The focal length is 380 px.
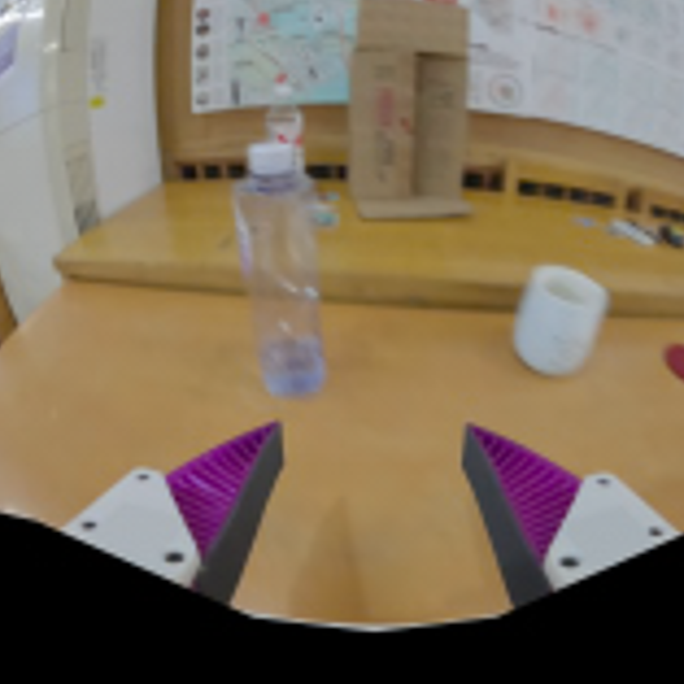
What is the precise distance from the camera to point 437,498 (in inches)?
11.08

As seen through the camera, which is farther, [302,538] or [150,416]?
[150,416]

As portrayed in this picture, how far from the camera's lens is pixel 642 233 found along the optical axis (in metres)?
0.610

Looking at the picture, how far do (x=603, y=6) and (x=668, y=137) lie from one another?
402 mm

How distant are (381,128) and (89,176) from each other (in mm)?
615

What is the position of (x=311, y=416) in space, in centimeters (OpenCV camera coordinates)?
(-2.9, 7.0, 35.6)

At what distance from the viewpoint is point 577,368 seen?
376 mm

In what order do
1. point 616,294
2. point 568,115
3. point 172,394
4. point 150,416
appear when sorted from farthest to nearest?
1. point 568,115
2. point 616,294
3. point 172,394
4. point 150,416

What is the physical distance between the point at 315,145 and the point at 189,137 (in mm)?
363

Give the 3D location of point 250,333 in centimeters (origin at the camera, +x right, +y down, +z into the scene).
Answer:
(-11.2, -0.9, 45.6)

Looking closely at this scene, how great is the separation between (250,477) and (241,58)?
95.1 centimetres

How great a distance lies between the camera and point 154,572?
0.065 meters

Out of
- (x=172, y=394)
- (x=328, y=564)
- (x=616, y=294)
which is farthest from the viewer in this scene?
(x=616, y=294)

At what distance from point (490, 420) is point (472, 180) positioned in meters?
0.709

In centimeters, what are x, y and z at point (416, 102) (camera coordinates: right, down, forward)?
(13.4, -44.8, 60.7)

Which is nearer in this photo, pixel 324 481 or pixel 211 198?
pixel 324 481

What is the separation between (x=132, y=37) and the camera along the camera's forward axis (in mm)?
557

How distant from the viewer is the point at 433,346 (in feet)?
1.421

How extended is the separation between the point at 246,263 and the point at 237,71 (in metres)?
0.750

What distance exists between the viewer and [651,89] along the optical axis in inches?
21.59

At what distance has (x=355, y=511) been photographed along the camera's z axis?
0.276 m

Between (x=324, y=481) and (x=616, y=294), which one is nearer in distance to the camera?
(x=324, y=481)

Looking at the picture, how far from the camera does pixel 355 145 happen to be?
2.069ft
